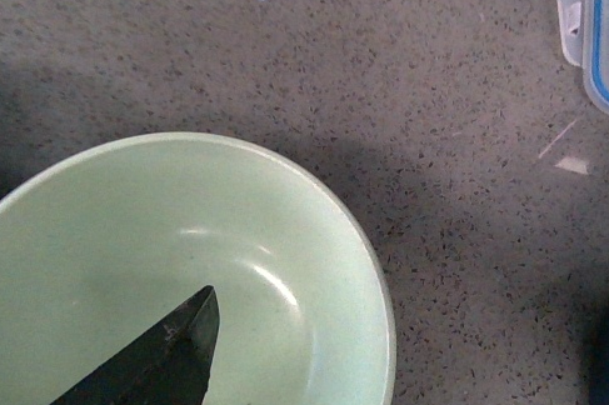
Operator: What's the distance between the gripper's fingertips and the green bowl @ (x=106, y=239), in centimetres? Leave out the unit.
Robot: 12
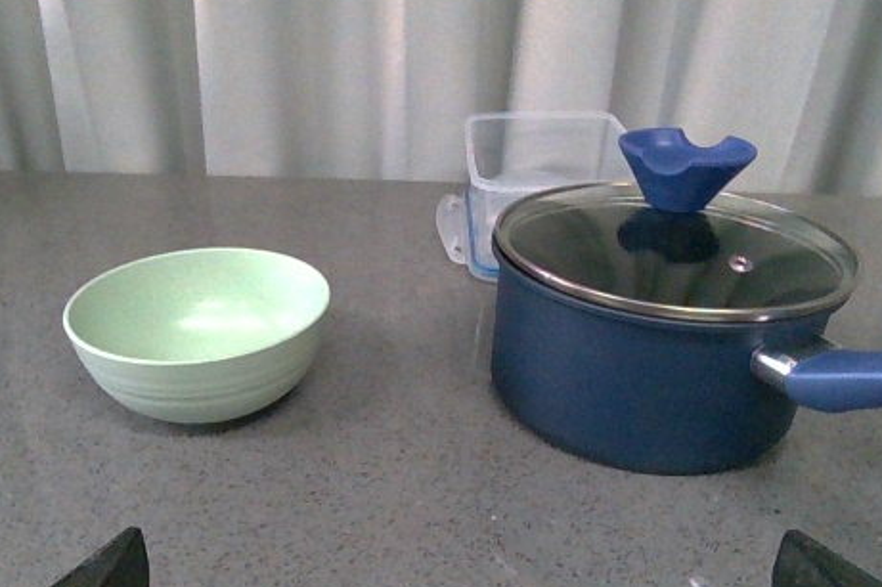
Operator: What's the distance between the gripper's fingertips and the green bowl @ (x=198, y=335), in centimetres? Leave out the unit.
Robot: 37
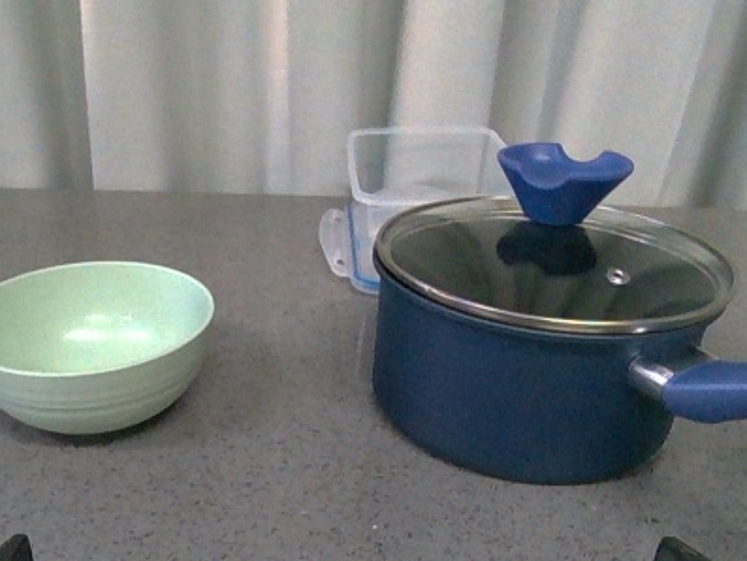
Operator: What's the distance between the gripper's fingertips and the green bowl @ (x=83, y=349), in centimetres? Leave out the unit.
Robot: 37
